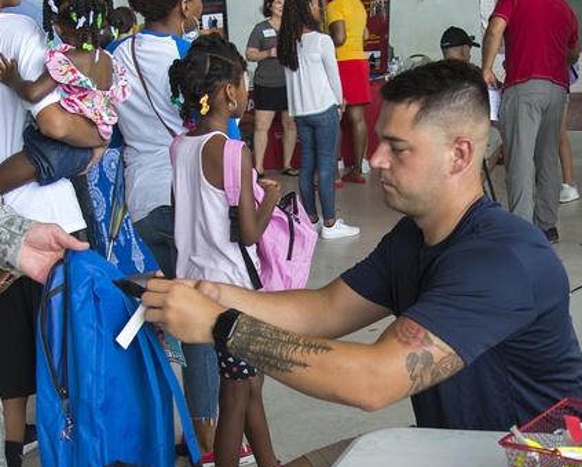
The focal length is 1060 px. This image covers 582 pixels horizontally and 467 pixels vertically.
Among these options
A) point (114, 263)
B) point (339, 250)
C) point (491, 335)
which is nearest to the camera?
point (491, 335)

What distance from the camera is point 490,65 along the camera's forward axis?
20.3 feet

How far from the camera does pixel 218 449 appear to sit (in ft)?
9.65

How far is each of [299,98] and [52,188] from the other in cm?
409

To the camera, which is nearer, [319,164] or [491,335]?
[491,335]

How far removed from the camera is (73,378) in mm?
2621

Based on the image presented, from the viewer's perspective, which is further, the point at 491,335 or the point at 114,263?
the point at 114,263

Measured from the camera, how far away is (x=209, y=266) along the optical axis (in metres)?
3.13

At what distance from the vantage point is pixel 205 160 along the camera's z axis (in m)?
3.04

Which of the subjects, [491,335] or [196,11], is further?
[196,11]

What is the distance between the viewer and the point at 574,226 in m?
6.67

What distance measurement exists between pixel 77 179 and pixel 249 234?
498 millimetres

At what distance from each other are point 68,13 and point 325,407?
5.60 ft

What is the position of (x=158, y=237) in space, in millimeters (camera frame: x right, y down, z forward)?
(-430, 16, 3474)

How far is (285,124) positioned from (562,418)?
840cm

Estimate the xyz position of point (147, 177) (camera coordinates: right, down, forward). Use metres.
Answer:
(-0.47, -0.18, 3.54)

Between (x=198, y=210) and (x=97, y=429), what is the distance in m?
0.76

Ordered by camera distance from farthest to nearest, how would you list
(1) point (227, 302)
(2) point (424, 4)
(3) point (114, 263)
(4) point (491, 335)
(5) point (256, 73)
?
(2) point (424, 4) → (5) point (256, 73) → (3) point (114, 263) → (1) point (227, 302) → (4) point (491, 335)

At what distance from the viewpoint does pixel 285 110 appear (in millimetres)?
9382

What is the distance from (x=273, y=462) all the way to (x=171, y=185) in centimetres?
97

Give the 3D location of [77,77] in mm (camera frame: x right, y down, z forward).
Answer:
(-526, -380, 2674)

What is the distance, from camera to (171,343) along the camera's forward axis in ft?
10.3

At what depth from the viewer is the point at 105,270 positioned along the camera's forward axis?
264 cm
